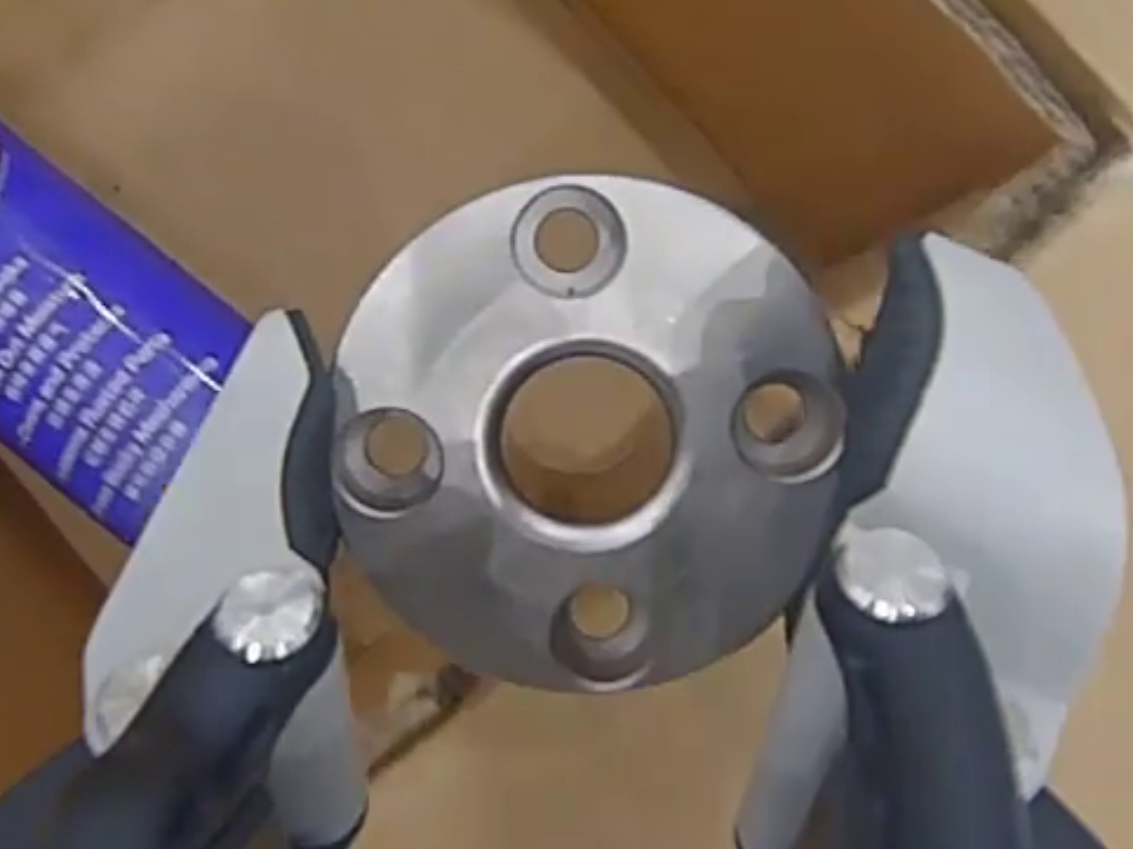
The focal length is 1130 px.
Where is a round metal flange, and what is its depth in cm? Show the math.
Position in the image: (654, 281)
Edge pixels: (588, 177), (588, 690)
Span in the image = 690 - 177 = 513 px
Actual span ≈ 5.0 cm
Depth = focal length × actual span / span in the image = 1130 × 5.0 / 513 = 11.0 cm
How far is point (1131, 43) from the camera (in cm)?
17.1
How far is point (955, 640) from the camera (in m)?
0.079
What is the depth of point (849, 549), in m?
0.082
